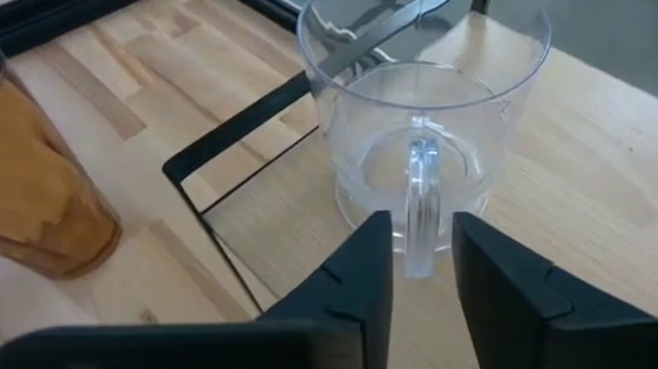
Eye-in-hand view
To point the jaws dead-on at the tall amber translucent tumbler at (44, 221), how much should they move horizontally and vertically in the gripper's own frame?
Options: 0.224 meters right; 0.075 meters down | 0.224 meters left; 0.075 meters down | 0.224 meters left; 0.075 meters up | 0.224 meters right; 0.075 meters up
0.224 meters left; 0.075 meters down
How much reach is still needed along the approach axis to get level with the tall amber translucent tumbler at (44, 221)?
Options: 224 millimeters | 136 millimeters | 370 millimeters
136 millimeters
